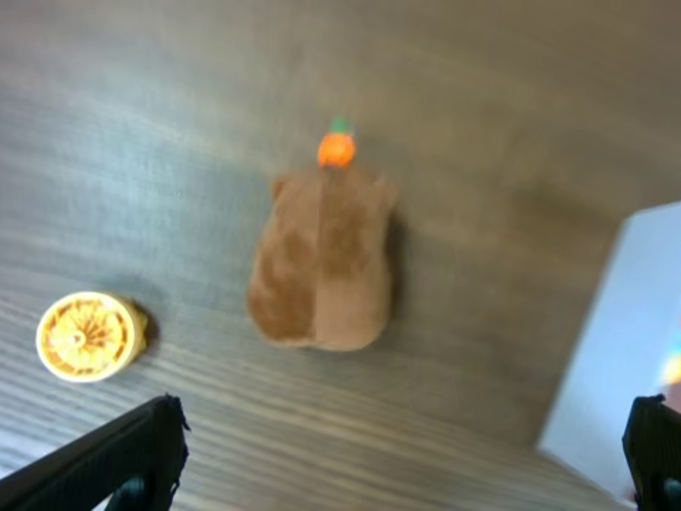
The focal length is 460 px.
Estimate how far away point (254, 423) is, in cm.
29.2
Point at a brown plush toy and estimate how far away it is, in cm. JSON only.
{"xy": [319, 281], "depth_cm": 22.2}
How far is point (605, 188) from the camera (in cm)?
35.2
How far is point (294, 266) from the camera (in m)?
0.22
